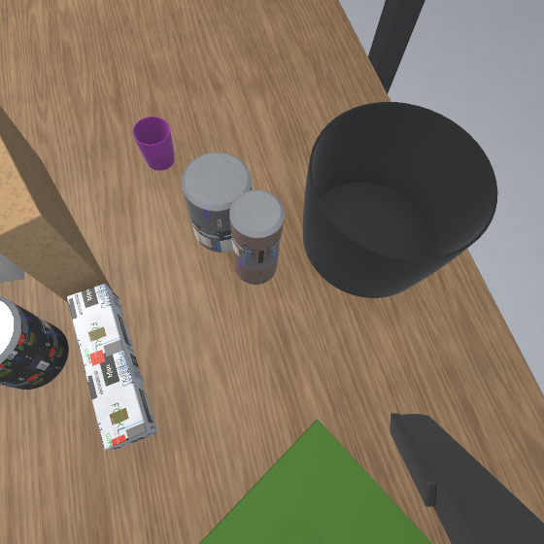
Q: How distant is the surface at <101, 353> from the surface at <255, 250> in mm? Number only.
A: 188
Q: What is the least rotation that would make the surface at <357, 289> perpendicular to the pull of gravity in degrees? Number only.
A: 84
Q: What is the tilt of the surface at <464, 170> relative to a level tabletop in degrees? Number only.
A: 87
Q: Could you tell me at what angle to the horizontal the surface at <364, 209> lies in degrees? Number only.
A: 0
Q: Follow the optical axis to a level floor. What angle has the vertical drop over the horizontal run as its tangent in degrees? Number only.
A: 68
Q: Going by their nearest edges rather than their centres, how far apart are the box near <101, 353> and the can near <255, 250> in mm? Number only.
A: 142
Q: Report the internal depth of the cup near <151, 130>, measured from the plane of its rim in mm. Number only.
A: 54
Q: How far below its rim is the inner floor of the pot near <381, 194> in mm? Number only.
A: 133
